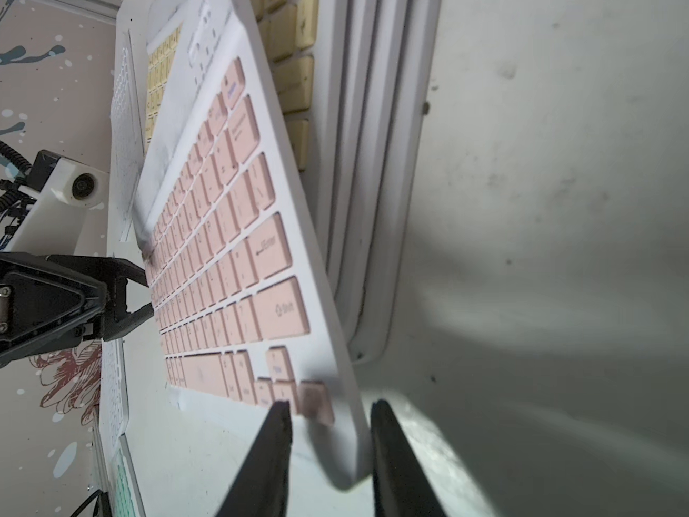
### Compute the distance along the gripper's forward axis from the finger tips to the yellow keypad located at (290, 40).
5.9 centimetres from the fingertips.

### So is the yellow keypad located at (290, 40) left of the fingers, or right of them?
From what I can see, left.

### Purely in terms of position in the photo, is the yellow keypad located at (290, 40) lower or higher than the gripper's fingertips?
The yellow keypad located at (290, 40) is higher in the photo.

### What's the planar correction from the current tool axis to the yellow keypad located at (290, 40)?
It's 1.3 centimetres left and 8.4 centimetres up in the gripper's frame.

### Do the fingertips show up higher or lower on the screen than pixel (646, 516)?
In the picture, the fingertips appear higher than pixel (646, 516).

